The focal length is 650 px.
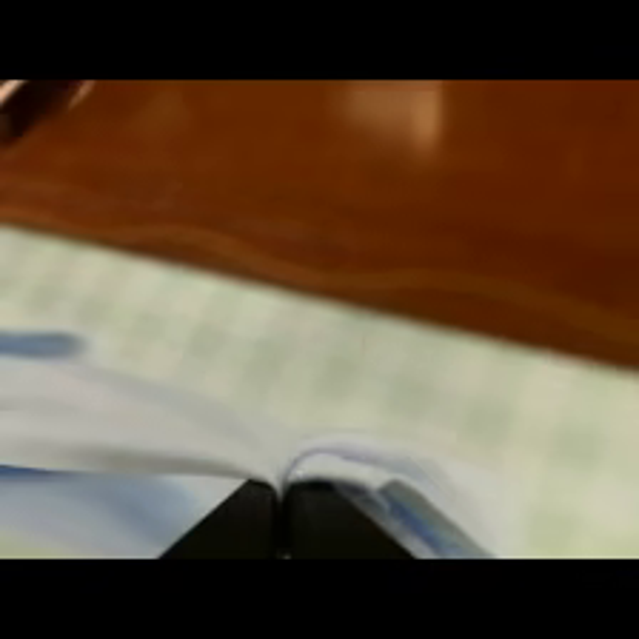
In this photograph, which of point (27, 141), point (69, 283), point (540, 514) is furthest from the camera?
point (27, 141)

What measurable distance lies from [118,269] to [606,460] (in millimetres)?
563

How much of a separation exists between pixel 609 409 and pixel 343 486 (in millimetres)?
247

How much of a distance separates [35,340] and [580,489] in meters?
0.596

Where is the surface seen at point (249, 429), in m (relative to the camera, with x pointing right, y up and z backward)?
(-0.028, -0.074, -0.650)

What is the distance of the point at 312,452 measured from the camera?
0.626 meters

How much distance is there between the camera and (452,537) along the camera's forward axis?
562 millimetres

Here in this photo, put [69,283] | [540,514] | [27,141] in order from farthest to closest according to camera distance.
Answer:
[27,141] > [69,283] > [540,514]

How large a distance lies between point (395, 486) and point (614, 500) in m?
0.180

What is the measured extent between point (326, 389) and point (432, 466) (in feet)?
0.419

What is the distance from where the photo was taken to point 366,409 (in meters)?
0.629

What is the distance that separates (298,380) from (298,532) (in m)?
0.493

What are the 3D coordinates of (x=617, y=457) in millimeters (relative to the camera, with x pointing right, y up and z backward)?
(292, -88, -564)

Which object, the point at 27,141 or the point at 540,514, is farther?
the point at 27,141

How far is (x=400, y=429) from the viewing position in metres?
0.612

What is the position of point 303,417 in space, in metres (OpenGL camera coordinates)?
(0.026, -0.062, -0.642)

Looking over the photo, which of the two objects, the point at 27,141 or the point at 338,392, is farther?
the point at 27,141

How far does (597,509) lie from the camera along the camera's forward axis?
54.4cm

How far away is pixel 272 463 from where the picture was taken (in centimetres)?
62.9

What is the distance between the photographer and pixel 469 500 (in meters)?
0.572

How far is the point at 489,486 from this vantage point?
0.571 m

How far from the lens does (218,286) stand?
0.745 meters

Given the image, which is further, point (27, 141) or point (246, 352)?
point (27, 141)
